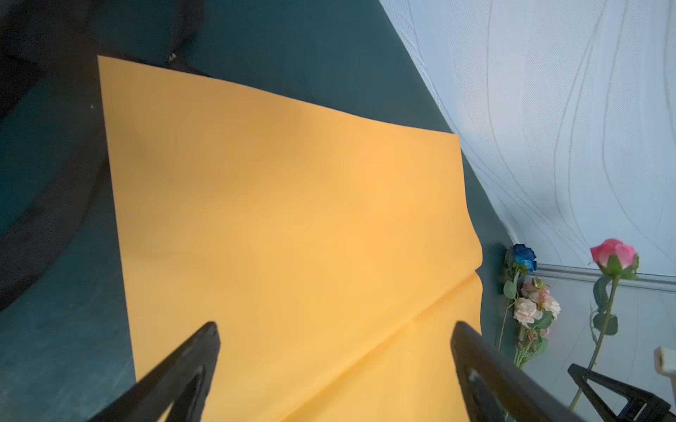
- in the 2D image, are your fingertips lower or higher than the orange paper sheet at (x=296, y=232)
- Lower.
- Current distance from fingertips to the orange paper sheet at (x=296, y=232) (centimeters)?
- 15.5 cm.
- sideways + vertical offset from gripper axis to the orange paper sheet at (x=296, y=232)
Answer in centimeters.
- Left: 3.8 cm, down: 4.4 cm.
